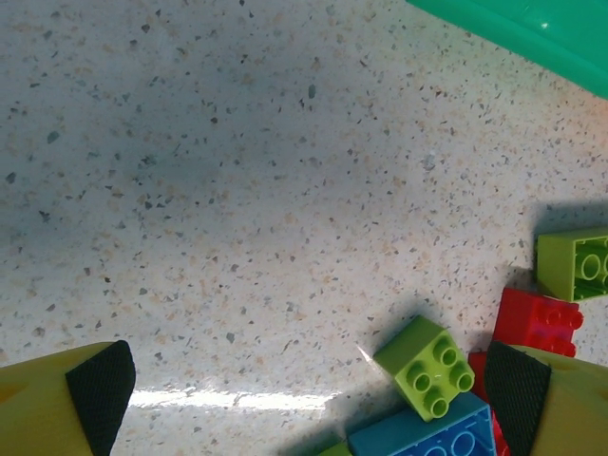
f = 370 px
After a vertical cut through the gripper's center, which piece, right or left, should I keep to get rid of the small square lime brick seen at <427, 365>?
(A) left
(B) right

A

Seen through the front of a slide of this image, which side holds the small square lime brick seen at <427, 365>, right or left?
(A) right
(B) left

A

